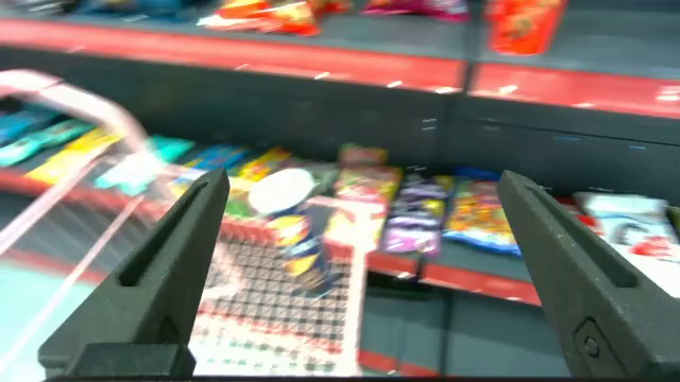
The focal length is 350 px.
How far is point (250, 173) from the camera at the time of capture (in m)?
0.858

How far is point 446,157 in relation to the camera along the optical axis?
86.2cm

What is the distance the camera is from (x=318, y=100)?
0.845 m

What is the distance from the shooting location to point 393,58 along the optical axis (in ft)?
1.435

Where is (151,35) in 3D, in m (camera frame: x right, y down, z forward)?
(-0.291, -0.248, 0.528)

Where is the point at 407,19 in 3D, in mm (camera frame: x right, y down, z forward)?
(108, -287, 559)

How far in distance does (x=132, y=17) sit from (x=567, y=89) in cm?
66.3

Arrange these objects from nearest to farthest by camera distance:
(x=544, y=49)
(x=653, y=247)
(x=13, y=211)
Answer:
(x=544, y=49)
(x=653, y=247)
(x=13, y=211)

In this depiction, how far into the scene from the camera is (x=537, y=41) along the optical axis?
41.8 centimetres

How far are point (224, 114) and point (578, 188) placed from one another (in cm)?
92.1

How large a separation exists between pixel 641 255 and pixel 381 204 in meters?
0.506

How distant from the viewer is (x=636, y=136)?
0.716m

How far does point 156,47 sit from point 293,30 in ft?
0.730

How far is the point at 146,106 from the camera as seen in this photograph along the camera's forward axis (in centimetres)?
99.7

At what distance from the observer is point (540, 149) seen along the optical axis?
78.7 centimetres

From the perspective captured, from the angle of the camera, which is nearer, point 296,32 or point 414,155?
point 296,32

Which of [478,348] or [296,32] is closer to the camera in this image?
[296,32]

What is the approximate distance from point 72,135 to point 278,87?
664mm

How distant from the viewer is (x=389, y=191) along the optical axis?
2.659 ft

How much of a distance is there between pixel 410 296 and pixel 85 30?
3.223 feet

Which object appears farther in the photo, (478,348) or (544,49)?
(478,348)

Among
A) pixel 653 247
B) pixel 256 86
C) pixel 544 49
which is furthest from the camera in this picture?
pixel 256 86

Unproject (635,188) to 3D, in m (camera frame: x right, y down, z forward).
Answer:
(0.684, -0.018, 0.798)
